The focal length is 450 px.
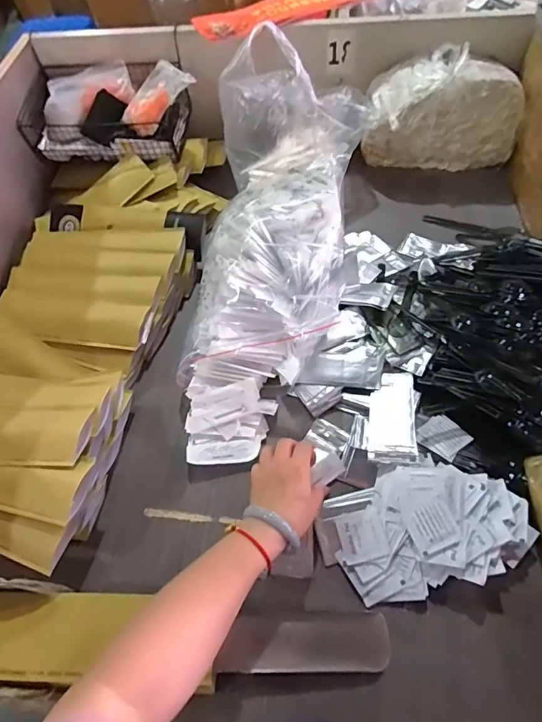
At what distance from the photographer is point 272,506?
1.544 feet

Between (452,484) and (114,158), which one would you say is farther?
(114,158)

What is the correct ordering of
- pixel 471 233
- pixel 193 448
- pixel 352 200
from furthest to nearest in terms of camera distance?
pixel 352 200, pixel 471 233, pixel 193 448

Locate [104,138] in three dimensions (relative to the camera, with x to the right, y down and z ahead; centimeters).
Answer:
(-30.6, -40.8, 82.8)

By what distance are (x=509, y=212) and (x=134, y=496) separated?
75.3 cm

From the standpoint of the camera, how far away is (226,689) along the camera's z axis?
0.45 meters

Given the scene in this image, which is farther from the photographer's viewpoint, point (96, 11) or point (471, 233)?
point (96, 11)

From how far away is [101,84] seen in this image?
786mm

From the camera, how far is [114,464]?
58.9 centimetres

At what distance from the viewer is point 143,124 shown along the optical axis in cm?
76.0

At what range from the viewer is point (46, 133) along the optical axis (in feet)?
2.71

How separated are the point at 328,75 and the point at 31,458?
0.79 metres

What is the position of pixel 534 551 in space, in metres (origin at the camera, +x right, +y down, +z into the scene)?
(0.297, 0.215, 0.501)

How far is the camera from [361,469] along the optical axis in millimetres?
554

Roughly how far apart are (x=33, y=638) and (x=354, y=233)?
70.7 cm

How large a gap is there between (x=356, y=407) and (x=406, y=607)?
237 millimetres

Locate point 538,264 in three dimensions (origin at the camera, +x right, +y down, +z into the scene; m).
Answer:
(0.342, -0.123, 0.570)

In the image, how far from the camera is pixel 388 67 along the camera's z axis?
2.627ft

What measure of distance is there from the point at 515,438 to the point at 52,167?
91.9 cm

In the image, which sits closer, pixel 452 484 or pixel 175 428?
pixel 452 484

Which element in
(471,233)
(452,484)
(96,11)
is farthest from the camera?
(96,11)

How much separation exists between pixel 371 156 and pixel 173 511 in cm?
71.2

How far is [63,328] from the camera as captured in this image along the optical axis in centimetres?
67.9
